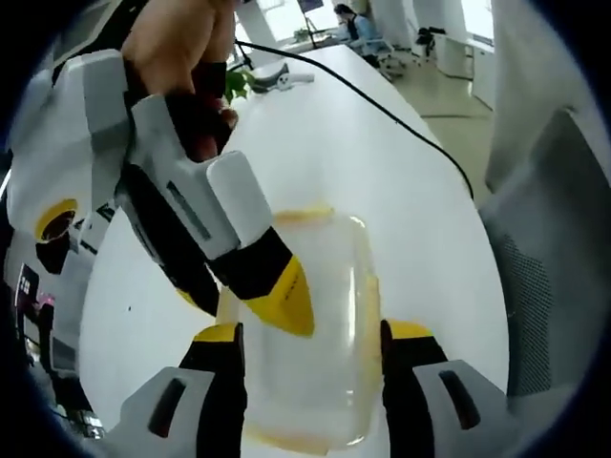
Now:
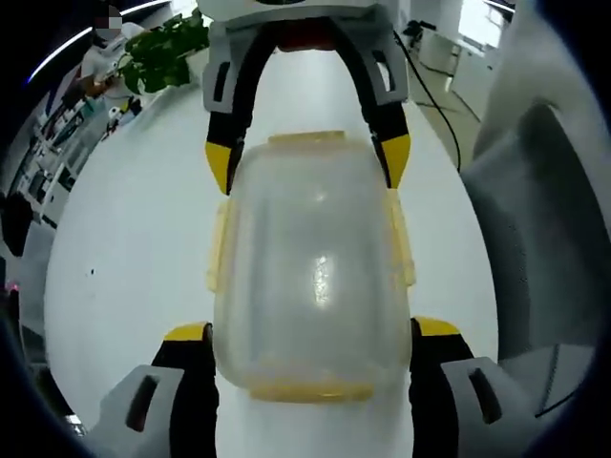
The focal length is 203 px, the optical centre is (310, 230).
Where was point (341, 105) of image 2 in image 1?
[350, 148]
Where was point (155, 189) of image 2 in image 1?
hidden
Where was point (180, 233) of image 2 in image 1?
hidden
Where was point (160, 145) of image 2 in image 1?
hidden
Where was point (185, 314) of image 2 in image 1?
hidden
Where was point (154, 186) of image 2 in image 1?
hidden
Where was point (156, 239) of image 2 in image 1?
hidden
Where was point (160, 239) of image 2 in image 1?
hidden
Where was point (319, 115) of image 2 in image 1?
[328, 164]
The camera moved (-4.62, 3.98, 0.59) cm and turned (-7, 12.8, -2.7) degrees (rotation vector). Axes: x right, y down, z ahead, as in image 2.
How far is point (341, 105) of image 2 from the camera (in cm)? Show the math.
Same point in image 1: (350, 148)
Lens distortion: too large to triangulate
Depth ≈ 28.9 cm
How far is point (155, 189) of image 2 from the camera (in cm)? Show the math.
Same point in image 1: hidden, so can't triangulate
Depth ≈ 24.8 cm
